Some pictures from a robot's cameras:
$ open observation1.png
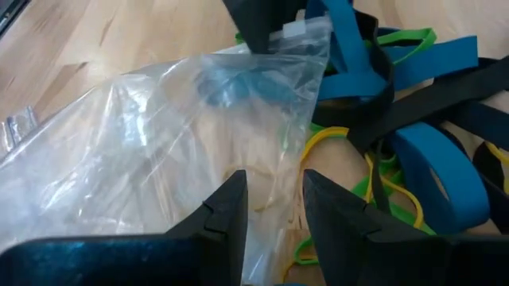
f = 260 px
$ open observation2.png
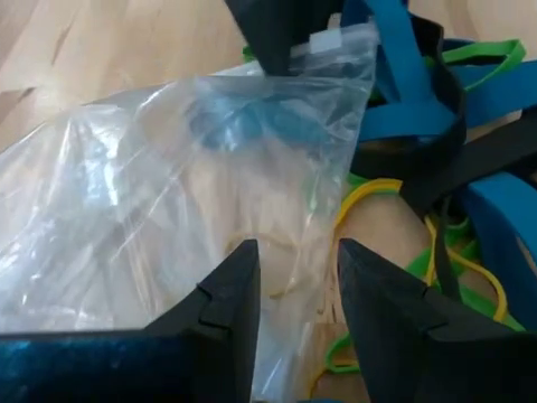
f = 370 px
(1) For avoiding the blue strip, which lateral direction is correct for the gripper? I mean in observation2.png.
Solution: left
